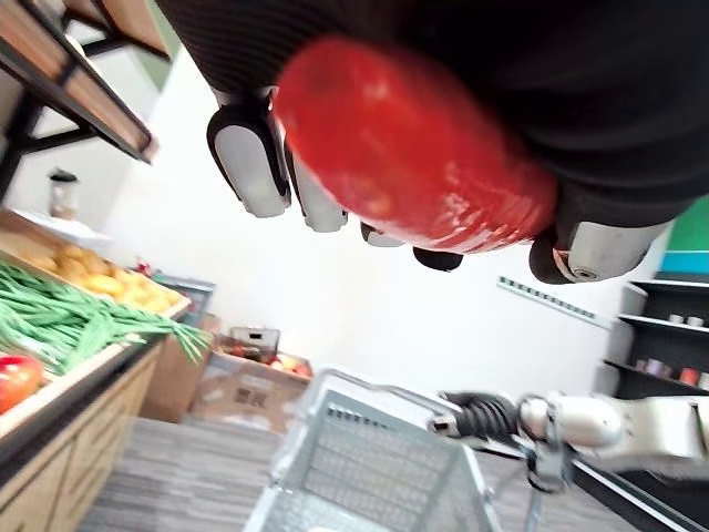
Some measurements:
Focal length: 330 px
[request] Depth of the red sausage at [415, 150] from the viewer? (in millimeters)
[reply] Its depth is about 55 millimeters.
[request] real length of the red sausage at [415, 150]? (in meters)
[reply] I'd say 0.058 meters.
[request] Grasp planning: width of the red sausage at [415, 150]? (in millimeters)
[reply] About 28 millimeters across.
